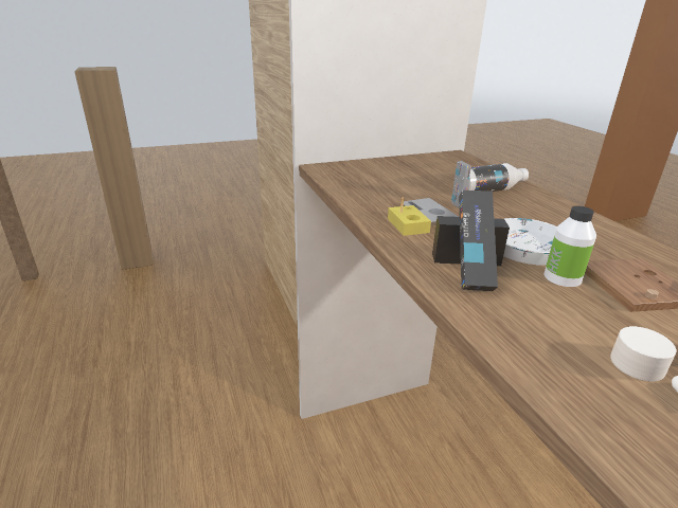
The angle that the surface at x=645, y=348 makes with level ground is 1 degree.
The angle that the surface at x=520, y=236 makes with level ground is 0 degrees.
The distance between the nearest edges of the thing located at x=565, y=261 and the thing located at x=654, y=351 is 14.4 cm.
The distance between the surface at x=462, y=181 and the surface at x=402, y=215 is 17.0 cm.
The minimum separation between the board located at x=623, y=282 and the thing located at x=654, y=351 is 9.2 cm.
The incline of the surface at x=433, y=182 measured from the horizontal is 0 degrees.
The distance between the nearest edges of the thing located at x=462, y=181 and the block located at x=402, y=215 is 11.4 cm.
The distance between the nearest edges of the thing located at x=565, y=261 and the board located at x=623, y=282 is 1.6 cm.
